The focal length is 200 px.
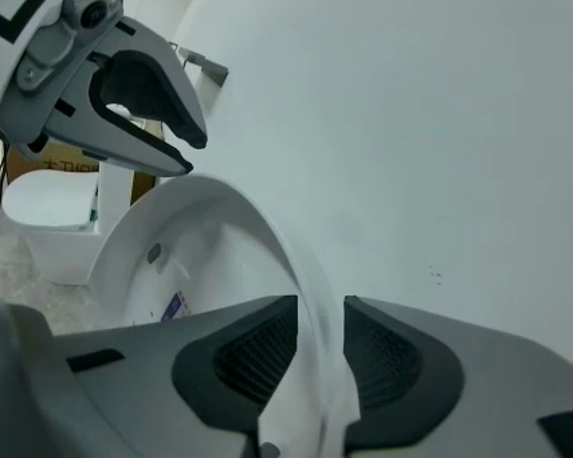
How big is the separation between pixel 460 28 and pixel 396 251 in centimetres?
21.5

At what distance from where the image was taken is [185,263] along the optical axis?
0.240 meters

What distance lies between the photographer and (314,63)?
209mm

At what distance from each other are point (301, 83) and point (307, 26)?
0.373 ft

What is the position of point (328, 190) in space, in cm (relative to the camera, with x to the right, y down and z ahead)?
(4.3, -4.0, 20.4)

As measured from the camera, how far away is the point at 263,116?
28.7cm

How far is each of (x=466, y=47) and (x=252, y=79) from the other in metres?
0.340

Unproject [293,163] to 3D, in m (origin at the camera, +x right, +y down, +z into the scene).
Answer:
(0.007, -0.081, 0.240)

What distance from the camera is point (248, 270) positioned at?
18.4 cm

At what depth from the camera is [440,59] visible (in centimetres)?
10.6

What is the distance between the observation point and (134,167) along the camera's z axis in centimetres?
11.5

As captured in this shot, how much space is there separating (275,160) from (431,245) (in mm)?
212

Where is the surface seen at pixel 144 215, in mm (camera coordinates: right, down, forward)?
(-180, -11, 235)

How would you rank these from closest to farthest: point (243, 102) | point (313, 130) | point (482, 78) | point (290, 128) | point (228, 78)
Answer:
1. point (482, 78)
2. point (313, 130)
3. point (290, 128)
4. point (243, 102)
5. point (228, 78)

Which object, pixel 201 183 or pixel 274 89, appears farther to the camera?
pixel 274 89

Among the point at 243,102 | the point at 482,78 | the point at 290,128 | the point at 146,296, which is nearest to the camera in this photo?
the point at 482,78

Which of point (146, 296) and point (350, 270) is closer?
point (350, 270)

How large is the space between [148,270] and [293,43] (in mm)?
414

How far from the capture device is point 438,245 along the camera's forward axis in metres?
0.130

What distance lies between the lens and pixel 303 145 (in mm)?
227

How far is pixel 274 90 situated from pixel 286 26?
0.462 feet

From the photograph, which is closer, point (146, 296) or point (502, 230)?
point (502, 230)

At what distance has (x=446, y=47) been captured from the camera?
0.099 meters
